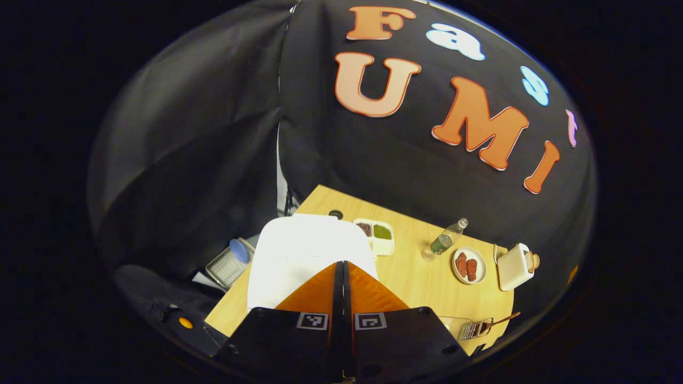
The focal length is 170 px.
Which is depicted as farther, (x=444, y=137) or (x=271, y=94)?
(x=271, y=94)

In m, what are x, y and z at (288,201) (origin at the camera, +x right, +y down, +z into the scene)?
(-0.410, 0.059, 1.265)

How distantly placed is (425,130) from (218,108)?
77.6 cm

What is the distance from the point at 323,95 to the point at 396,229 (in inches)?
29.22

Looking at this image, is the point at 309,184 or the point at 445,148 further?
the point at 309,184

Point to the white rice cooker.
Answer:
(299, 256)

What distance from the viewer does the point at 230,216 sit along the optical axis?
0.78 meters

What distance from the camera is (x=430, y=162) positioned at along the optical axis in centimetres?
60.1

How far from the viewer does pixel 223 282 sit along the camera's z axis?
81.2 centimetres

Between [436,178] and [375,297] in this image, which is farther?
[436,178]

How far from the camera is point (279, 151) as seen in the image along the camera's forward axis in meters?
0.93

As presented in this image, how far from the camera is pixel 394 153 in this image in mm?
657

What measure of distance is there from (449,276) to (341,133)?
80.7 centimetres

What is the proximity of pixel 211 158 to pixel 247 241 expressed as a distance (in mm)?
855

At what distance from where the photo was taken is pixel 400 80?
0.46 meters

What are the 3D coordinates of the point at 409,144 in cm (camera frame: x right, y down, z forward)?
(26.2, -22.1, 60.2)

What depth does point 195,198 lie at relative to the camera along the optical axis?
490 millimetres

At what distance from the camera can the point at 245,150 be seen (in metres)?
0.68
